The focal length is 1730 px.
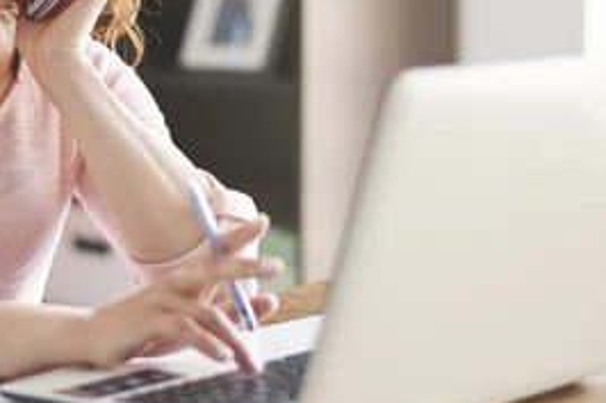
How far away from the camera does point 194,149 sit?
3585 mm

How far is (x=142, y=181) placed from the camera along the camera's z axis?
5.71 ft

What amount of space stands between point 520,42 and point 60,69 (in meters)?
1.44

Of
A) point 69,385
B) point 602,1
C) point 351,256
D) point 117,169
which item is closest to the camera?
point 351,256

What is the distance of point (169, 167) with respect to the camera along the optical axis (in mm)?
1769

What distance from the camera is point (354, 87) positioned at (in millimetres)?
3129

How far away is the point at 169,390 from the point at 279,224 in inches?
80.5

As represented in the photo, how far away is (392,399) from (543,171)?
18 centimetres

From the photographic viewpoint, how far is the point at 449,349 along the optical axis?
3.84 feet

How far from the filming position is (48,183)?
187 cm

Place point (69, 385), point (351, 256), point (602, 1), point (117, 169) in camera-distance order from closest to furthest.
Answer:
point (351, 256) → point (69, 385) → point (117, 169) → point (602, 1)

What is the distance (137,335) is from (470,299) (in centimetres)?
28

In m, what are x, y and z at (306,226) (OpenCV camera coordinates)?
(0.01, 0.04, 3.07)

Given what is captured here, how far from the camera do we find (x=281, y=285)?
10.5 feet

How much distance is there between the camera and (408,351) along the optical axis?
44.3 inches

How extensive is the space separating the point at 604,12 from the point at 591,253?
72.9 inches

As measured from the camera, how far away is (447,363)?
1.18 metres

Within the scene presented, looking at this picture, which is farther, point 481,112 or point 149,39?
point 149,39

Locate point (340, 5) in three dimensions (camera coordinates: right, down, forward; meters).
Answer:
(0.07, -0.35, 3.07)

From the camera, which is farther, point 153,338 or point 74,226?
point 74,226

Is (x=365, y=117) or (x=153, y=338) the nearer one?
(x=153, y=338)

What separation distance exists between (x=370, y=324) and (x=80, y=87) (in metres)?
0.80

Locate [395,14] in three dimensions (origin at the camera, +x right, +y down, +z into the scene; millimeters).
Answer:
(169, -342, 3165)
